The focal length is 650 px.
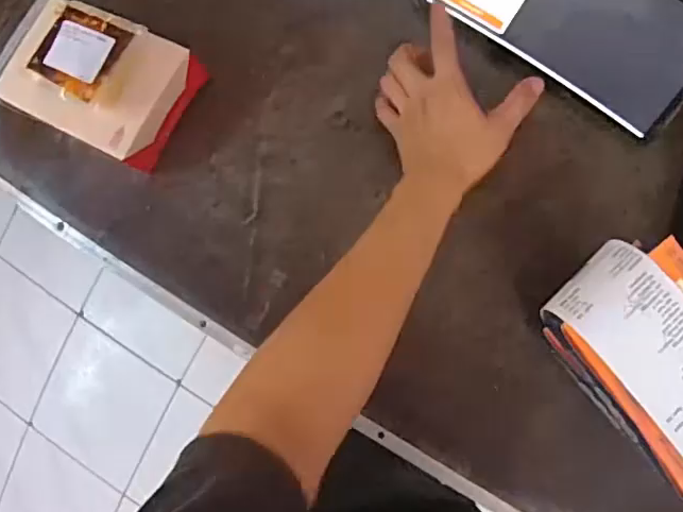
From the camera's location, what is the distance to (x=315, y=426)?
1.124 ft

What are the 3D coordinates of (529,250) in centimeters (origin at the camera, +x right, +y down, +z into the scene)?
(16.3, -0.7, 55.4)

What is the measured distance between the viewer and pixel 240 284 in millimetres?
573

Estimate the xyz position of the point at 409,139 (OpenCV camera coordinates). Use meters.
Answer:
(0.052, -0.093, 0.515)

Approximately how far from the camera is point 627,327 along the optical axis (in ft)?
1.369

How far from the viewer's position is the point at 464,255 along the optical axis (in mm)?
565

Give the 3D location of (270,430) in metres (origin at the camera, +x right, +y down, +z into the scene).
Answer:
(-0.037, 0.088, 0.327)

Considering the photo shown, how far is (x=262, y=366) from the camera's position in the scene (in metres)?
0.343

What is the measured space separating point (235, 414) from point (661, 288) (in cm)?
30.3

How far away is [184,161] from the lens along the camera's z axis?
1.962 ft

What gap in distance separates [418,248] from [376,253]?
0.031 meters

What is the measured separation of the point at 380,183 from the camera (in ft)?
1.891

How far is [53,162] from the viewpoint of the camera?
608 millimetres

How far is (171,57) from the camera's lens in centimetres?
52.6
